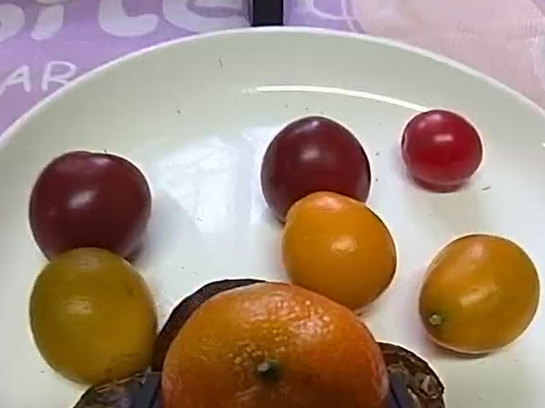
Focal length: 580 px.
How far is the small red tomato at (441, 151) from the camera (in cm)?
22.6
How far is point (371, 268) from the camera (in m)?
0.172
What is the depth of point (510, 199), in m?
0.225
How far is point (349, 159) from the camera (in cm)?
19.1
